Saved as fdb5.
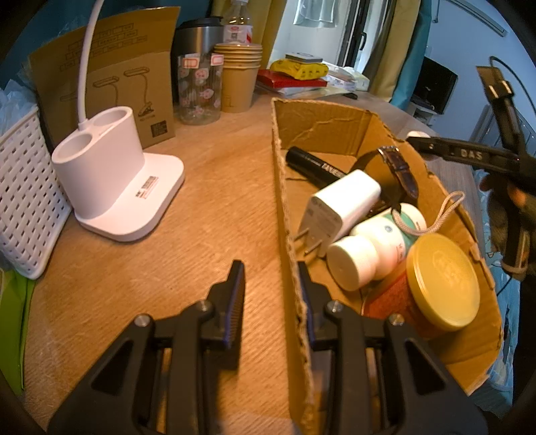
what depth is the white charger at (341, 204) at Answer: 4.6 in
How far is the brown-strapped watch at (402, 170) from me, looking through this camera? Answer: 5.2 in
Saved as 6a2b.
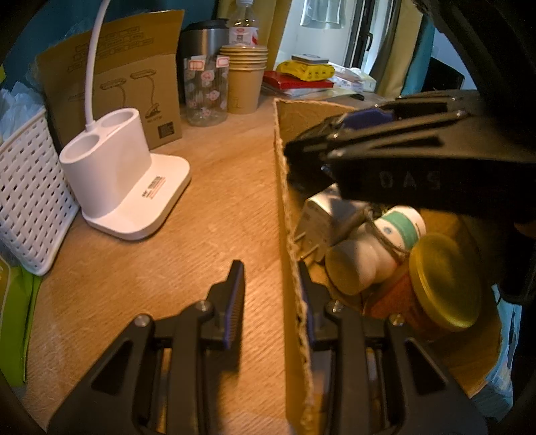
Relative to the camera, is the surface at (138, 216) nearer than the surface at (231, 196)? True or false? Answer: true
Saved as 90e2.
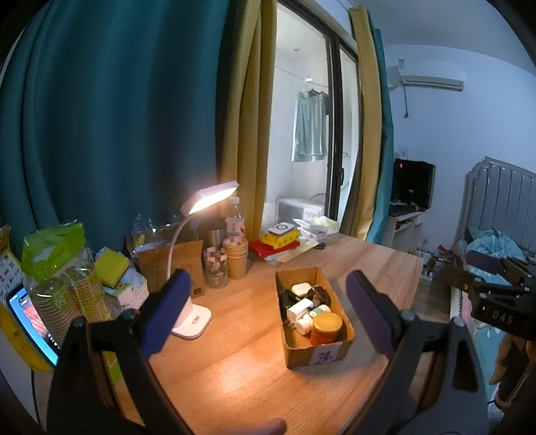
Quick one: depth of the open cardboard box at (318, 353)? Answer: 11.3 in
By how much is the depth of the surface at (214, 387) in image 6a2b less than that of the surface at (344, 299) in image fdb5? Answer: 1.6 in
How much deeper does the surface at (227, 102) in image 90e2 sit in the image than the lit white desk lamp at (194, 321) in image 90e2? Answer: 5.6 in
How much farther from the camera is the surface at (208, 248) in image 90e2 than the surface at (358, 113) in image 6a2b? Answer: 17.5 in
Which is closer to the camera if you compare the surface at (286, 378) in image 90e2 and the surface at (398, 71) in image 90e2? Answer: the surface at (286, 378) in image 90e2
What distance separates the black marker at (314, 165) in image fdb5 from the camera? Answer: 7.3 in
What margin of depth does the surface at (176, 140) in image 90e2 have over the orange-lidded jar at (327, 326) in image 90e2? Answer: 6.2 in
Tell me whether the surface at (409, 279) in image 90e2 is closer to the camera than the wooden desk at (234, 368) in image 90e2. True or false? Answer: false
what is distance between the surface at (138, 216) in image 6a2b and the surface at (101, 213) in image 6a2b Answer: 1.6 in
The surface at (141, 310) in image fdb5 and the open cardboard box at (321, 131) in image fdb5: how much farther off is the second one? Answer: 4.3 in
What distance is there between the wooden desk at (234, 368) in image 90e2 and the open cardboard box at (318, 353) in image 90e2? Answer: 6.0 in
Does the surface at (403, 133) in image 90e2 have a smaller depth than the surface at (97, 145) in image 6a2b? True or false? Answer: false
